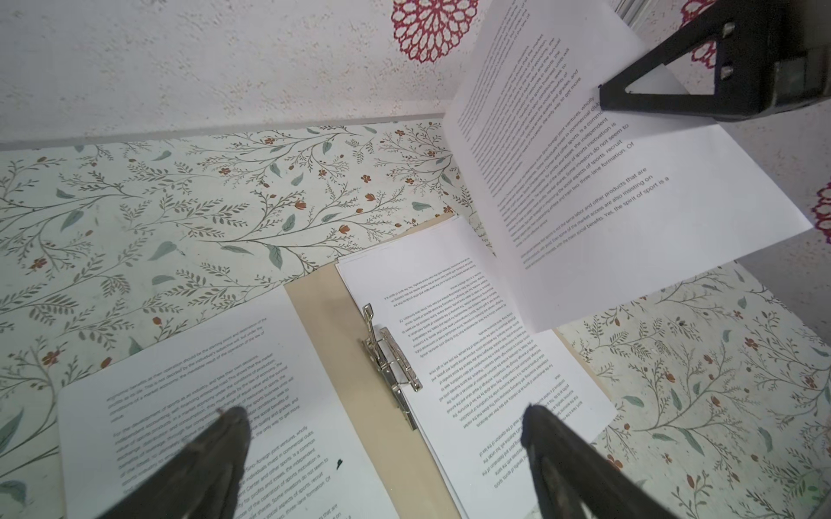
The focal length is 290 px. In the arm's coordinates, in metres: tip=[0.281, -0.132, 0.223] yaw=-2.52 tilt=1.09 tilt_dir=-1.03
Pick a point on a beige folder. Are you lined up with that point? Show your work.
Beige folder: at (321, 299)
Spot straight below the gripper: (353, 460)
Gap right in the picture ~ -0.047 m
Gap up in the picture ~ 0.152 m
Picture right, in the arm's axes = (cos(yaw), sin(yaw)) = (cos(-2.52), sin(-2.52)) = (-0.813, -0.582)
Picture up, in the arm's axes = (-sin(yaw), cos(yaw)) = (0.582, -0.813)
Move = gap right * picture right + gap up * picture up = -0.047 * (-0.813, -0.582) + 0.152 * (0.582, -0.813) = (0.127, -0.096) m
Goal = tip + move = (0.281, -0.132) + (0.127, -0.096) = (0.408, -0.228) m
Distance to move = sqrt(0.127**2 + (-0.096)**2) = 0.159 m
Lined up (within 0.02 m)? 0.159 >= 0.02, so no
